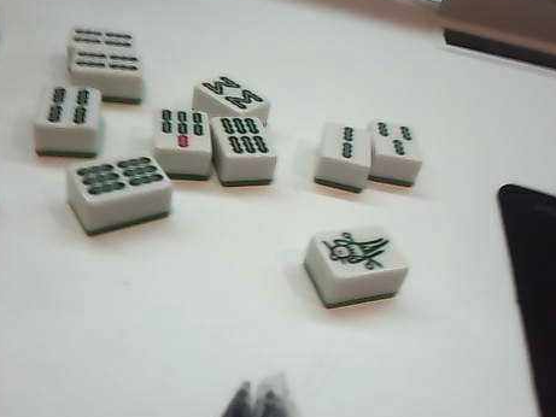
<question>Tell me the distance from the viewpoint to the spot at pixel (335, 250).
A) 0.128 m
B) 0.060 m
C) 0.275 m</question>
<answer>C) 0.275 m</answer>
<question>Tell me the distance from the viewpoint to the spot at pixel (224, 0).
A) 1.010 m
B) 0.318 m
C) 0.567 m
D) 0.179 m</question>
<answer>C) 0.567 m</answer>
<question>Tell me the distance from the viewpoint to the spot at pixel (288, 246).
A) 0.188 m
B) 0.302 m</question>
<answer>B) 0.302 m</answer>
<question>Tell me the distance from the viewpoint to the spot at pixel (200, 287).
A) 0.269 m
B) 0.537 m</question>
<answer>A) 0.269 m</answer>
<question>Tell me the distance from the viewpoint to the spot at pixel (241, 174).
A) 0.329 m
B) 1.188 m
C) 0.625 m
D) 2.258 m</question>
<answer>A) 0.329 m</answer>
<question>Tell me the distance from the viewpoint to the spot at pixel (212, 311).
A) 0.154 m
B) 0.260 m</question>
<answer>B) 0.260 m</answer>
